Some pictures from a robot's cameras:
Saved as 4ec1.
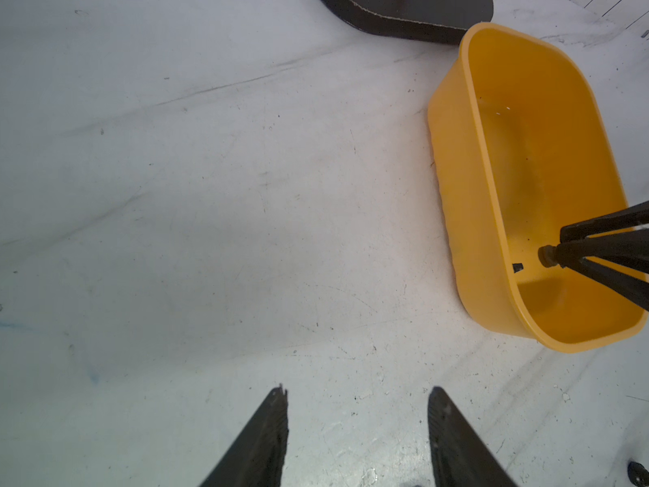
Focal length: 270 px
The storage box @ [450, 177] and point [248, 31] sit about 0.189m from each other.
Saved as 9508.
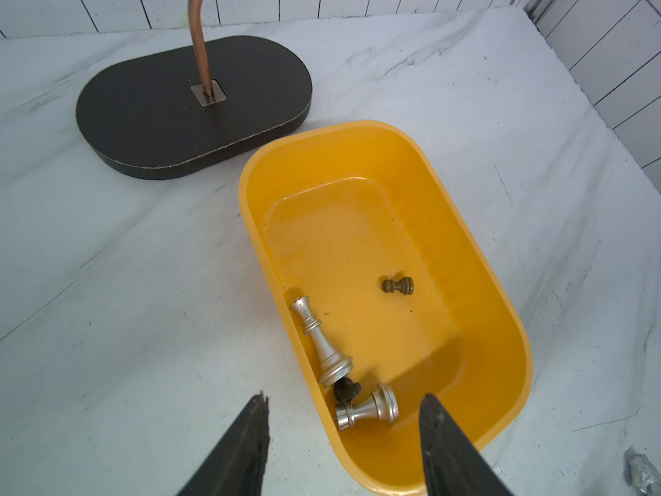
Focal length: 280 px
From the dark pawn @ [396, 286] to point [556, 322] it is 0.190m.
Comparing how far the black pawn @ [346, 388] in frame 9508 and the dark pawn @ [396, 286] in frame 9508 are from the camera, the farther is the dark pawn.
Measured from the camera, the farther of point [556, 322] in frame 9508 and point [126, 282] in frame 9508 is point [556, 322] in frame 9508.
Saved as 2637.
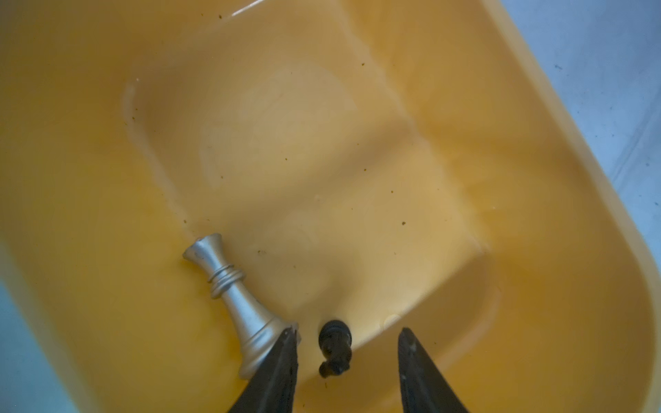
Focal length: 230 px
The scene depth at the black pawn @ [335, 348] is 0.110m.
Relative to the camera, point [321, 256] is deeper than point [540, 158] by 0.039m.
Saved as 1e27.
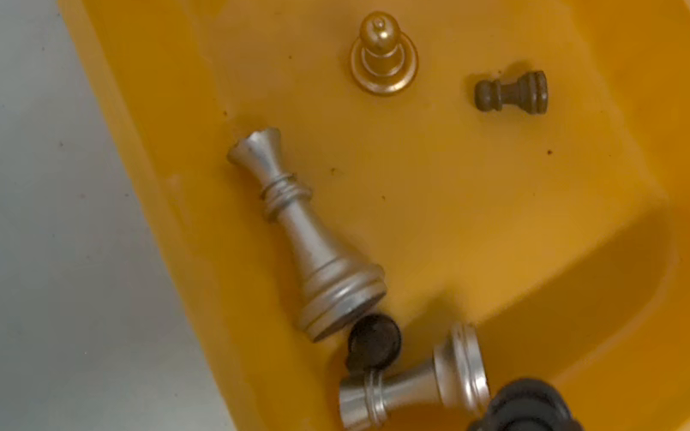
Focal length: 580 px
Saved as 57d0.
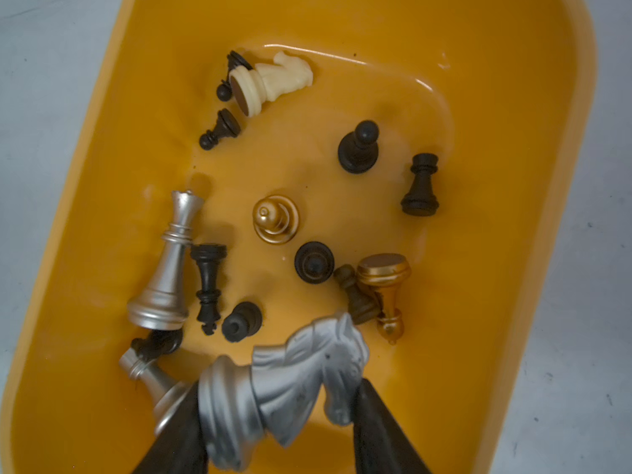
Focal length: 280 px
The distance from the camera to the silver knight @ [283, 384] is 0.081m.
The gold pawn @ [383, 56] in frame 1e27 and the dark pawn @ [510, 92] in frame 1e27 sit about 0.048m from each other.
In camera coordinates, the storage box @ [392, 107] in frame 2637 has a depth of 0.129m.
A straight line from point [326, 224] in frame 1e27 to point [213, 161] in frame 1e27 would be 0.041m long.
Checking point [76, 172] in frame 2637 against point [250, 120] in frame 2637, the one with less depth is point [76, 172] in frame 2637.
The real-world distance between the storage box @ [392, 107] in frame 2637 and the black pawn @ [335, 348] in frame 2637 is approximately 0.120m.
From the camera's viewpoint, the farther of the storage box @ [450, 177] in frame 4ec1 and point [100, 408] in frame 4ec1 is the storage box @ [450, 177] in frame 4ec1.
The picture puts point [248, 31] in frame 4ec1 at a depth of 0.215m.
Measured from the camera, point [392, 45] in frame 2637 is 0.119m away.
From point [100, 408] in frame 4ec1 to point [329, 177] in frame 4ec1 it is 0.181m.
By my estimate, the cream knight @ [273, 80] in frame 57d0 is 0.147m from the camera.
